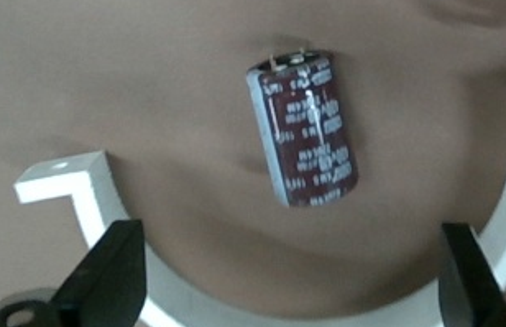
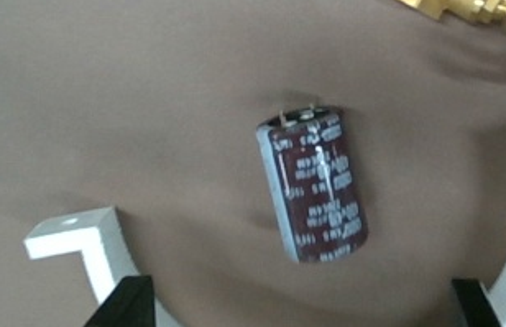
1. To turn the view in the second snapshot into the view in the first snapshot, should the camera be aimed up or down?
down
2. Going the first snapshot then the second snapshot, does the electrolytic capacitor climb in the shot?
no
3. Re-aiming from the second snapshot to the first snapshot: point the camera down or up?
down
